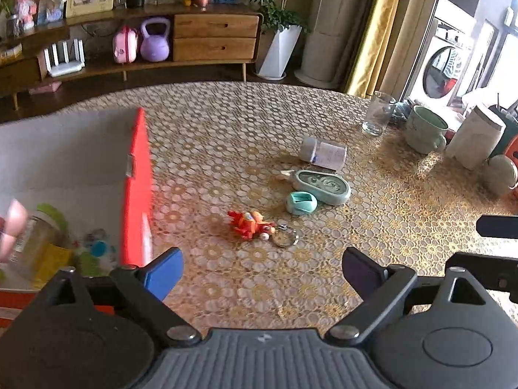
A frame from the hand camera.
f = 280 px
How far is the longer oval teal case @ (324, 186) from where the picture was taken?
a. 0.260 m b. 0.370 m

b

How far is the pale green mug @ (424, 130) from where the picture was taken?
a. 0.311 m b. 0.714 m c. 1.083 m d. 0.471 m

d

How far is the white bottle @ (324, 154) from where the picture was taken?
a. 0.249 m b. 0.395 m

b

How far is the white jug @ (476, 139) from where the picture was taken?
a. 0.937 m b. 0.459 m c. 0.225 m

b

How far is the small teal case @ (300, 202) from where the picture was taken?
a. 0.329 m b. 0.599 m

a

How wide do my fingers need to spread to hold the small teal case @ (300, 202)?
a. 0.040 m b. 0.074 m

a

